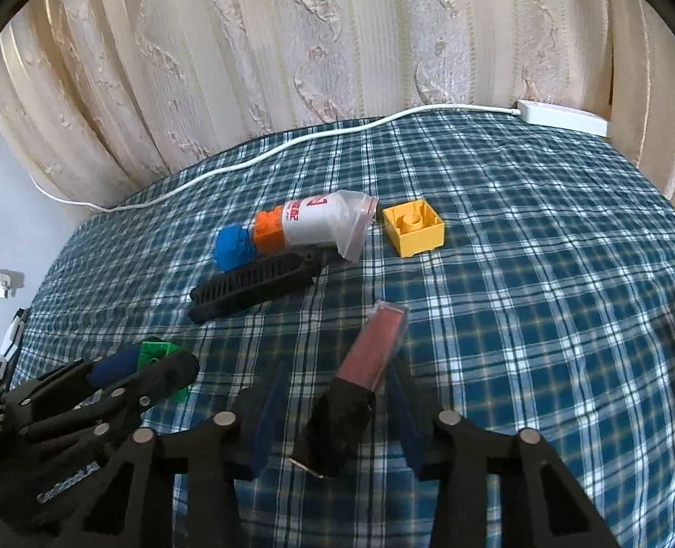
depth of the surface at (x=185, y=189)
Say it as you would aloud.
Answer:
Three hundred eighty-one millimetres
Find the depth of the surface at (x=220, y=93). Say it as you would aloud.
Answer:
Three hundred thirty-six millimetres
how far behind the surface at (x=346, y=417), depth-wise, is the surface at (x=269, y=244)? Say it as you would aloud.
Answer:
One hundred two millimetres
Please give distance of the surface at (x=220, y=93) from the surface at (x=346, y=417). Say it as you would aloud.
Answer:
Four hundred forty-one millimetres
